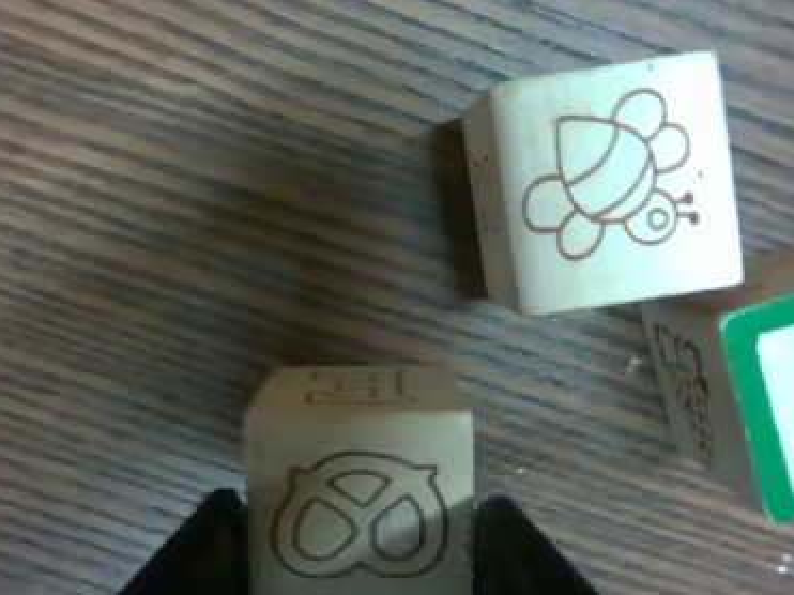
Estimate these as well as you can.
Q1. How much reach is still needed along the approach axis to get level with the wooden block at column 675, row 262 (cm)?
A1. 1 cm

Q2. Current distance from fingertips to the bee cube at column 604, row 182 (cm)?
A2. 5 cm

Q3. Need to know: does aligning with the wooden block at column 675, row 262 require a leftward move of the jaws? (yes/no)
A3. no

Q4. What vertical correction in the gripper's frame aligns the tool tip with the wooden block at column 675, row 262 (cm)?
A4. up by 4 cm

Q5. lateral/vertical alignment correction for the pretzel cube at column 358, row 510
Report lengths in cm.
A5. left by 0 cm and up by 1 cm

